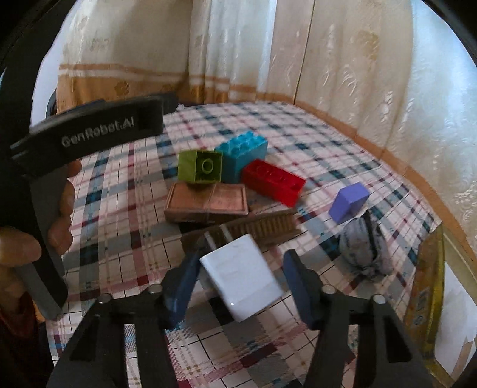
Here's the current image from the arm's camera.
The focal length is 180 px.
Question: If a cursor that belongs on the green brick at 200,167 sat on the purple block at 349,201 instead, which way would it be off, right or left?
Answer: right

Question: Viewed from the camera, which direction does the red brick at 273,181 move if it trades places with the purple block at 349,201: right or left?
Answer: right

